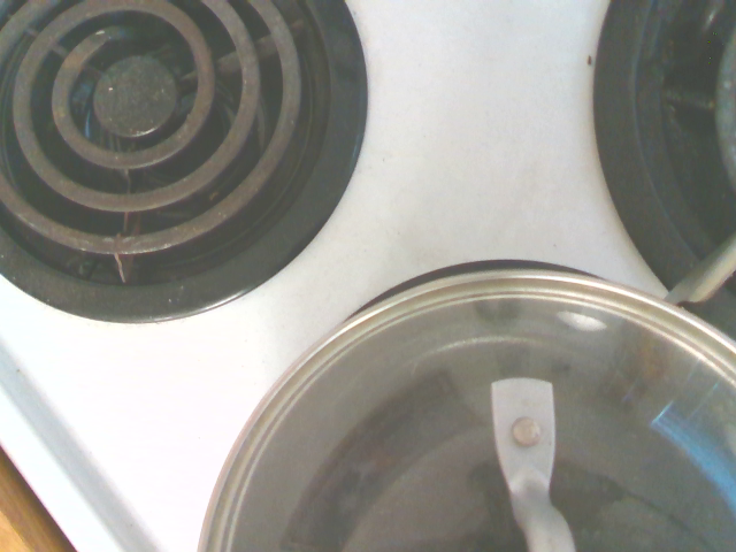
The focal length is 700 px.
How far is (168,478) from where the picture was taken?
0.897 feet

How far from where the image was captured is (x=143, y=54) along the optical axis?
0.971ft

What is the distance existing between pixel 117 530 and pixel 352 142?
0.177m

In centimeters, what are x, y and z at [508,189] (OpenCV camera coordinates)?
(5.6, -3.2, 28.1)

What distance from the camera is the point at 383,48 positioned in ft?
0.960

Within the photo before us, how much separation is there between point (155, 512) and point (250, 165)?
0.141 meters

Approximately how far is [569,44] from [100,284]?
0.702 feet

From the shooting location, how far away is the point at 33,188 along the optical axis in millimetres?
289

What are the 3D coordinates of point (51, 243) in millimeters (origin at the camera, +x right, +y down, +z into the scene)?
(-129, -11, 285)

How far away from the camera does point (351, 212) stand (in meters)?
0.284

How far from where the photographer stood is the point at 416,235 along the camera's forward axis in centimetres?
28.1

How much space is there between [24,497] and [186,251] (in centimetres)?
11.3

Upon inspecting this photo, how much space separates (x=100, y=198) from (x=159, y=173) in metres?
0.025

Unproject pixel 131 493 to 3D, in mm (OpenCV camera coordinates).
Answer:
(-92, 87, 273)

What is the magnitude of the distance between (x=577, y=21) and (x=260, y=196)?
0.148 m

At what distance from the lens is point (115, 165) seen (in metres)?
0.282

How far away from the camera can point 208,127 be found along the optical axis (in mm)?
285

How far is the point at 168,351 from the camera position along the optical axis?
28.1cm
